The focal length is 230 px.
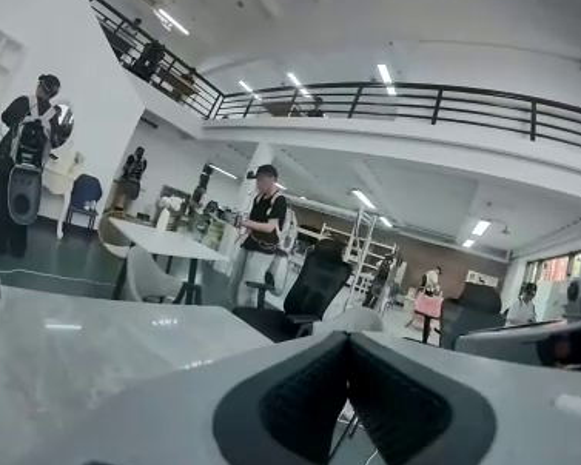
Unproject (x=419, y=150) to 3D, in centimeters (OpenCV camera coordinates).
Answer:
(160.9, -106.0, 253.9)

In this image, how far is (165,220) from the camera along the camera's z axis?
1881mm

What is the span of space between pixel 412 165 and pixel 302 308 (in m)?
2.293

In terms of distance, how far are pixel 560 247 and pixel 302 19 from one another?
7.849m

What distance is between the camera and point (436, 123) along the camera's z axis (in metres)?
2.731

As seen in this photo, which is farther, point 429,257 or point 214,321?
point 429,257

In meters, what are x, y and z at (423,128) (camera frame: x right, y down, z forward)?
(1.638, -1.341, 2.470)

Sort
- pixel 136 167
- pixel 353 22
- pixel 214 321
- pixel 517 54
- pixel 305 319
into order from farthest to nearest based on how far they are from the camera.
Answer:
pixel 136 167 > pixel 353 22 > pixel 517 54 > pixel 305 319 > pixel 214 321

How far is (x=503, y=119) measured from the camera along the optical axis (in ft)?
7.091

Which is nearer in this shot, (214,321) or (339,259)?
(214,321)

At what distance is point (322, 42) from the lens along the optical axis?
439.9 centimetres

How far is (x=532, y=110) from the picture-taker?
177.9 cm

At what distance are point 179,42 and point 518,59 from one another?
9723 millimetres

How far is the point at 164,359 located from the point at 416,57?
5426mm

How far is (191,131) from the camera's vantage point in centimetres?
545.9

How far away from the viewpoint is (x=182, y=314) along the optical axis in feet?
2.646

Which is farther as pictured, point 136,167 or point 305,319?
point 136,167

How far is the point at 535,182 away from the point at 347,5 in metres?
5.273

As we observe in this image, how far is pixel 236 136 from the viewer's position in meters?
4.619

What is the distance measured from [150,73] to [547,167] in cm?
737.1

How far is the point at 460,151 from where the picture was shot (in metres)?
2.241

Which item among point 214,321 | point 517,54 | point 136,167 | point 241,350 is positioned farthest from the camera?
point 136,167

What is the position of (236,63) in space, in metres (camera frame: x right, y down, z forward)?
(-1.836, -4.980, 6.153)
